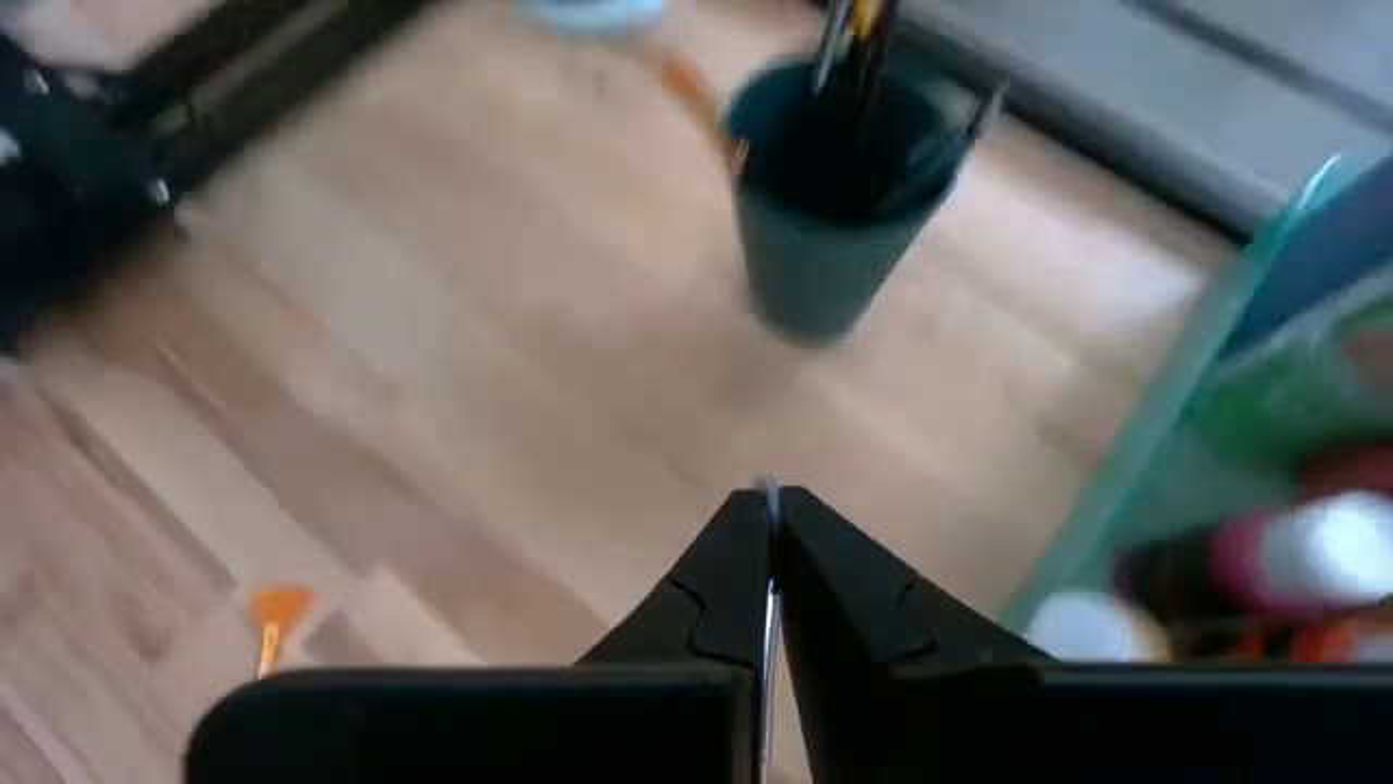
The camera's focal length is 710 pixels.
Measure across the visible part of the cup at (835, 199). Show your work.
Actual span ≈ 7.8 cm
Opposite edges: (725, 122), (907, 250)
Apparent span = √((907 − 725)² + (250 − 122)²) = 223 px
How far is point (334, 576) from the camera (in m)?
0.29
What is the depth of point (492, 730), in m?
0.04
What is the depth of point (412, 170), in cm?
36.8
